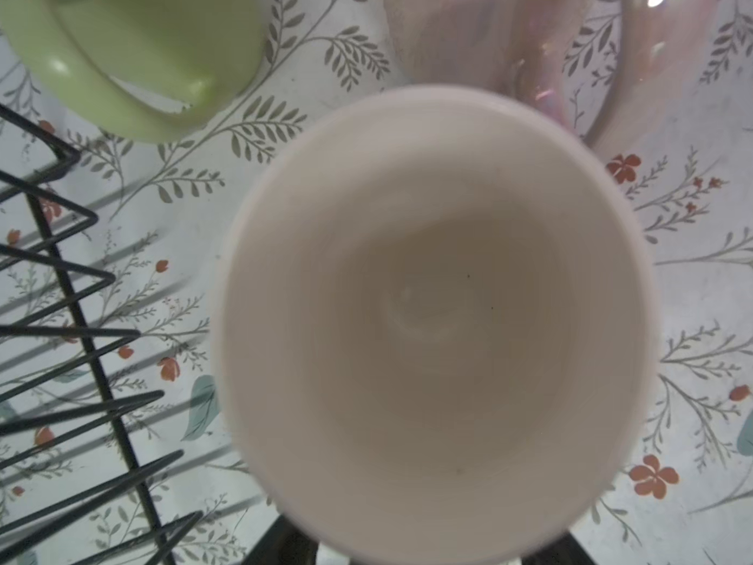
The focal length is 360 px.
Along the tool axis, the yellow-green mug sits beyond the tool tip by 9.1 cm.
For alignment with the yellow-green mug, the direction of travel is left.
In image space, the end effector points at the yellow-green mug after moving up.
